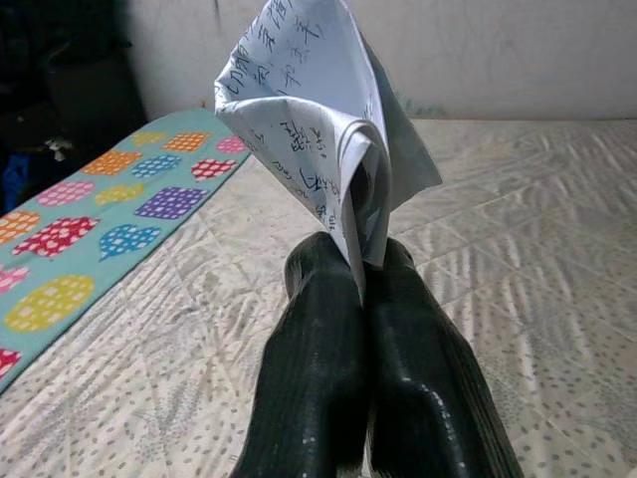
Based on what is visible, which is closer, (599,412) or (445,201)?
(599,412)

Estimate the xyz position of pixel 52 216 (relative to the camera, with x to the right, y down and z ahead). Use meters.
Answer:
(-0.619, -0.045, 0.923)

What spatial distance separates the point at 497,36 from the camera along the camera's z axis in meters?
1.094

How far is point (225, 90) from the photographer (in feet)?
0.352

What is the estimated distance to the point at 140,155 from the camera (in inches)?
45.61

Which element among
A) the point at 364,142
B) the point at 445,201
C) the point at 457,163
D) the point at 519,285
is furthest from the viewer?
the point at 457,163

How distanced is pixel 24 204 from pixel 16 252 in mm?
221

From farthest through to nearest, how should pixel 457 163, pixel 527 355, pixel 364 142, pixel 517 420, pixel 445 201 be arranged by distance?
pixel 457 163 > pixel 445 201 > pixel 527 355 > pixel 517 420 > pixel 364 142

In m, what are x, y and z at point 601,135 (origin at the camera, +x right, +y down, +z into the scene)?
(0.718, -0.256, 1.023)

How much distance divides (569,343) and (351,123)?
57.7cm

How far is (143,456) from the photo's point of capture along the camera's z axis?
449mm

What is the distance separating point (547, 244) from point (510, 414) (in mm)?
357

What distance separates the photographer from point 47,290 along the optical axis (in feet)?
2.325

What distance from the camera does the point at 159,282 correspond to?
0.702 metres

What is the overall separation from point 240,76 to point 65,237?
903 millimetres

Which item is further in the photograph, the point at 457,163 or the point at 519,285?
the point at 457,163

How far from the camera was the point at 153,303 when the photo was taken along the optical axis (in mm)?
658

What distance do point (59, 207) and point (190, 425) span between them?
2.407ft

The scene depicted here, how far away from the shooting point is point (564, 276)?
0.630m

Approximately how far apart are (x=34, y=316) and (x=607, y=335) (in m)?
0.859

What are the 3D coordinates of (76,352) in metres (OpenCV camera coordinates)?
(-0.358, 0.170, 0.586)

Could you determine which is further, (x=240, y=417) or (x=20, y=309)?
(x=20, y=309)

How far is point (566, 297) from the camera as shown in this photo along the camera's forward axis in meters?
0.594
